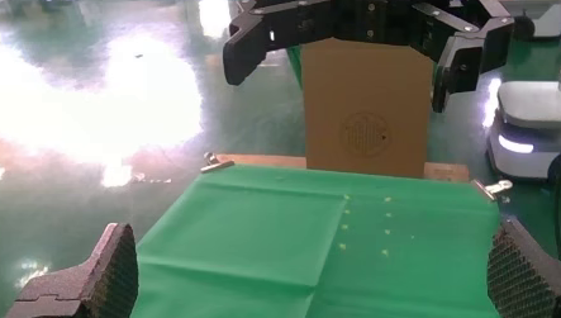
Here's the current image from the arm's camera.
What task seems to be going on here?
Possibly a robot handling a cardboard box
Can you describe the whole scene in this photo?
A creased green sheet is spread out and held by metal clips at its far corners, with a brown cardboard piece standing behind it. Black robotic gripper parts reach in from the top, and dark textured fingers show at the lower left and right edges. The shiny floor around it reflects bright light.
The point at 366,133 from pixel 220,113, distance? Reply in plain English.
It comes to 5 ft.
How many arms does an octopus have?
An octopus has eight arms.
What depth does the camera see pixel 543,122 at? Reply in plain English.
It's roughly 7 ft from the lens.
